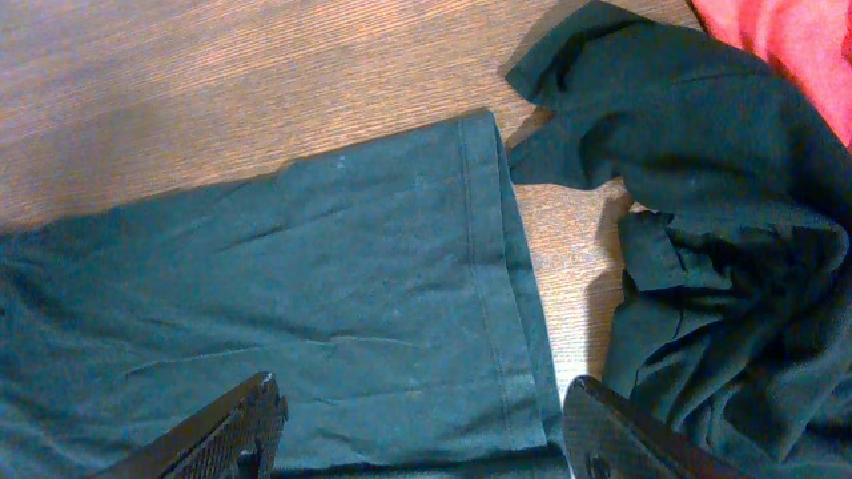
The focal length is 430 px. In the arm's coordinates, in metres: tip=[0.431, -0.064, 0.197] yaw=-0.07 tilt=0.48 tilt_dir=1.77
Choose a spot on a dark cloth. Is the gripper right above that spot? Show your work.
Dark cloth: at (682, 120)
Spot straight below the gripper: (465, 299)
Error right in the image ≈ 0.130 m
Error up in the image ≈ 0.111 m
Image right, in the arm's axes = (cos(yaw), sin(yaw)) = (cos(-0.07), sin(-0.07)) = (0.998, -0.070)
Image up, in the arm's axes = (-sin(yaw), cos(yaw)) = (0.070, 0.998)
Move = error right * image right + error up * image up = 0.130 * (0.998, -0.070) + 0.111 * (0.070, 0.998) = (0.138, 0.102) m
New position = tip + move = (0.431, -0.064) + (0.138, 0.102) = (0.569, 0.038) m
Distance to move = sqrt(0.138^2 + 0.102^2) = 0.172 m
Lined up (within 0.02 m)? 0.172 >= 0.02, so no
